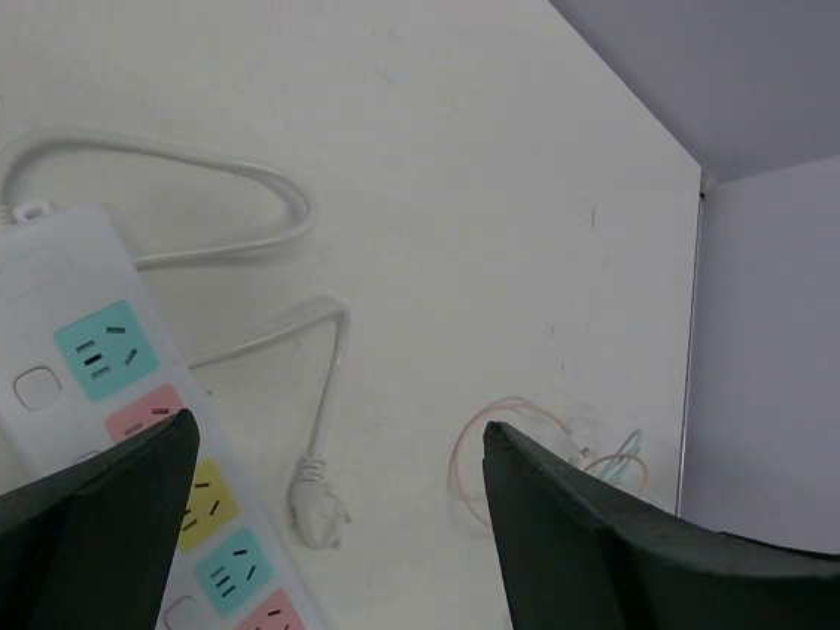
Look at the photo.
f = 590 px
If things can only be pushed rightward in the camera's view, which of the plug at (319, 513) or the white power strip should be pushed to widen the gap between them?
The plug
If a laser dot intended for the white power strip fell on the plug, would the dot be off to the right or left of where it should be?
Right
